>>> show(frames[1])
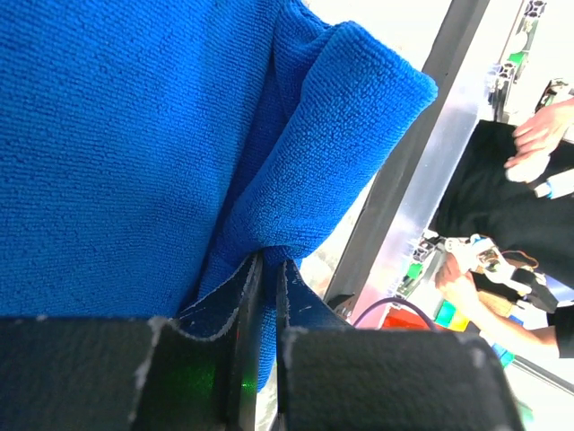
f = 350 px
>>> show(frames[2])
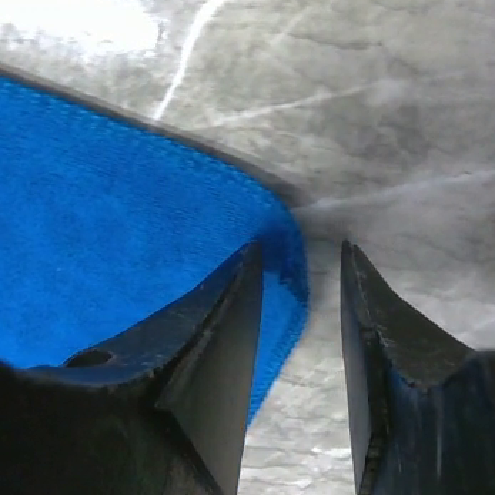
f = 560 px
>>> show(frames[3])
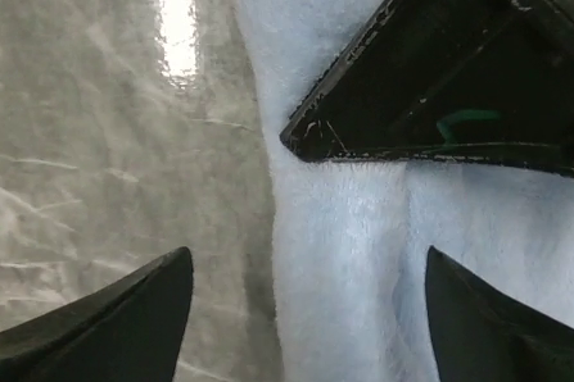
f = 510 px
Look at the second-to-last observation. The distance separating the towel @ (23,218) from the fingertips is 74 millimeters.
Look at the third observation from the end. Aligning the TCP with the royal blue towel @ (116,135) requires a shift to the left.
